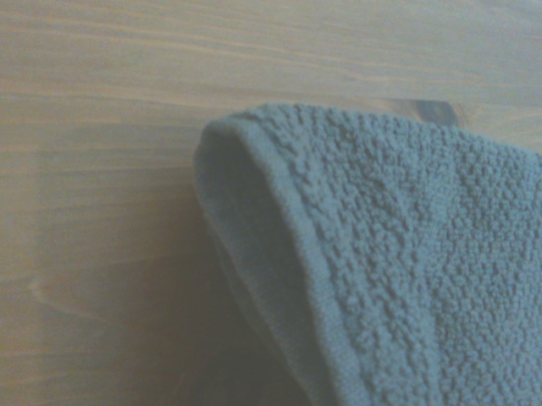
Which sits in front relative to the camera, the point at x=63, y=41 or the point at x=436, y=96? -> Closer: the point at x=63, y=41
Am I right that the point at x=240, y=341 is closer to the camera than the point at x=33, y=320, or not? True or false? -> false
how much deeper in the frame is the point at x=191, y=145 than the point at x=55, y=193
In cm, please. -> The point at x=191, y=145 sits 2.3 cm further back.
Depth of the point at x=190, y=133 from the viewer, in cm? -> Its depth is about 14.2 cm.
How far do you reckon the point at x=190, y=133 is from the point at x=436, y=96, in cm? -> My estimate is 11.5 cm.
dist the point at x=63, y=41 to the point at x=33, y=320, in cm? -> About 6.7 cm.
